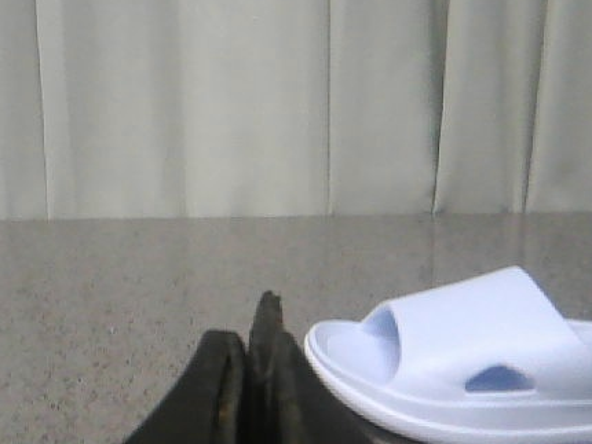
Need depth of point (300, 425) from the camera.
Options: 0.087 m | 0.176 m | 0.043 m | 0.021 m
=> 0.087 m
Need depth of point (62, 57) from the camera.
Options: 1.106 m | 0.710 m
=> 0.710 m
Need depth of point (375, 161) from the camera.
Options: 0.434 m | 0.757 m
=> 0.757 m
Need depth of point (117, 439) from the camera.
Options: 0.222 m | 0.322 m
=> 0.322 m
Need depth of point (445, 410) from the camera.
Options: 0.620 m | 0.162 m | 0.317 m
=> 0.317 m
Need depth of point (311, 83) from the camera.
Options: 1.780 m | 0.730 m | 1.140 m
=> 0.730 m
